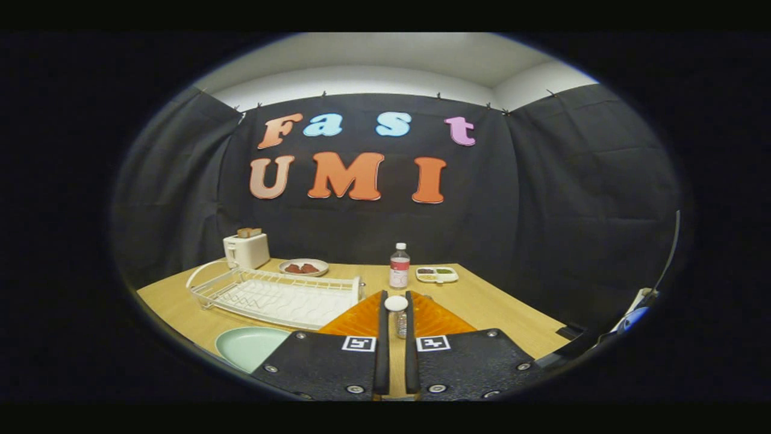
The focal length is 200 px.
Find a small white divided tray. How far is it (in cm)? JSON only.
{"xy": [436, 274], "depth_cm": 70.9}
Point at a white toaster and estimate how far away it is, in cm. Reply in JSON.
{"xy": [246, 249], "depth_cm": 58.7}
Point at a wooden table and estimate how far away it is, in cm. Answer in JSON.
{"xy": [481, 301], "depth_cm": 48.0}
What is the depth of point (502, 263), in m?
0.899
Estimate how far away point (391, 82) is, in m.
0.971
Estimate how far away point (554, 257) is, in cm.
63.3
